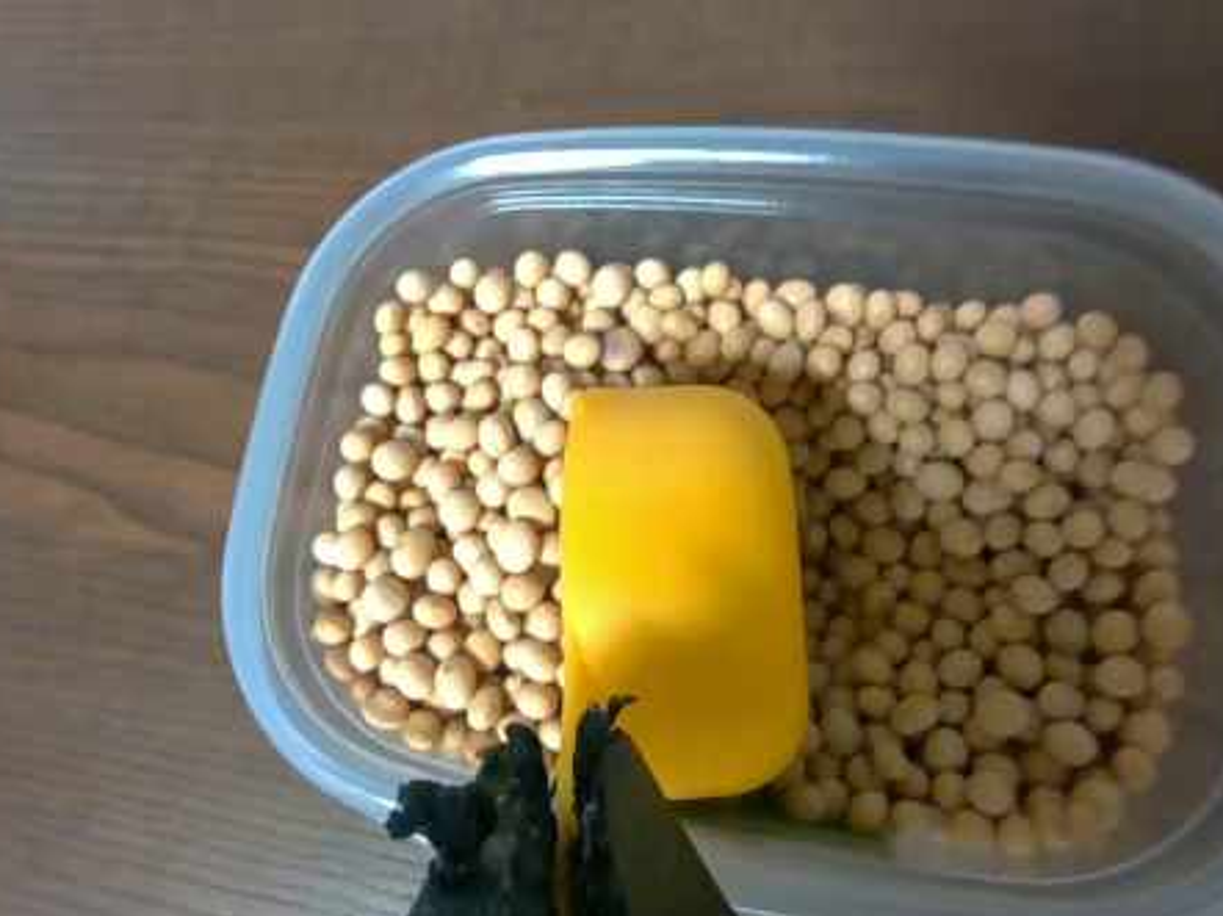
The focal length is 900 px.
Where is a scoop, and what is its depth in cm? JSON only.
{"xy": [682, 552], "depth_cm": 11.7}
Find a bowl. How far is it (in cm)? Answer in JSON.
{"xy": [958, 220], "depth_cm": 14.7}
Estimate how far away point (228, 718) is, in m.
0.22
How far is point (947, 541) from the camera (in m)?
0.15
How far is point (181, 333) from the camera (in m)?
0.25
